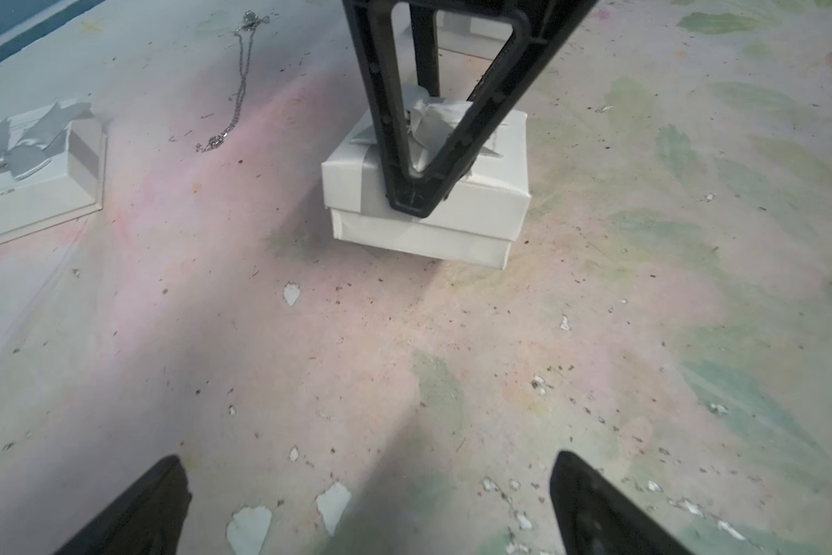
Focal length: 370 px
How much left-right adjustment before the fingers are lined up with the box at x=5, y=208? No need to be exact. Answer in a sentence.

In the left-right direction, the box at x=5, y=208 is displaced from the claw by 21 cm left.

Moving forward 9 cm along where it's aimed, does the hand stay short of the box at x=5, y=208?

yes

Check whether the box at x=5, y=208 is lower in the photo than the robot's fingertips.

No.

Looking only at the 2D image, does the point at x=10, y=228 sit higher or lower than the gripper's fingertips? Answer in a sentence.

The point at x=10, y=228 is higher in the 2D image.

